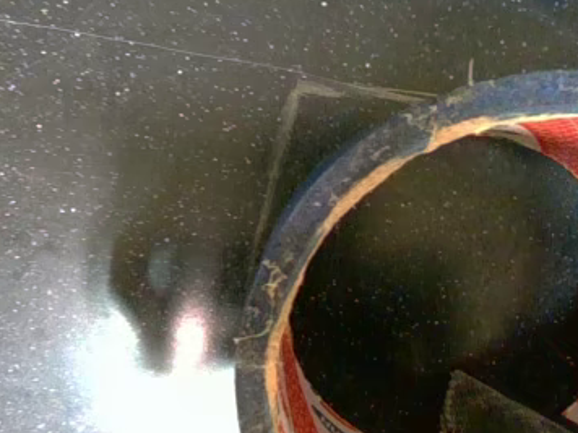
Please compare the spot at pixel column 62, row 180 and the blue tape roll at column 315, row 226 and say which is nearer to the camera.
The blue tape roll at column 315, row 226.
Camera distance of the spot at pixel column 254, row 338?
Roughly 84mm.
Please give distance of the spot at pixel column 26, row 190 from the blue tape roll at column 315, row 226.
Roughly 94mm.
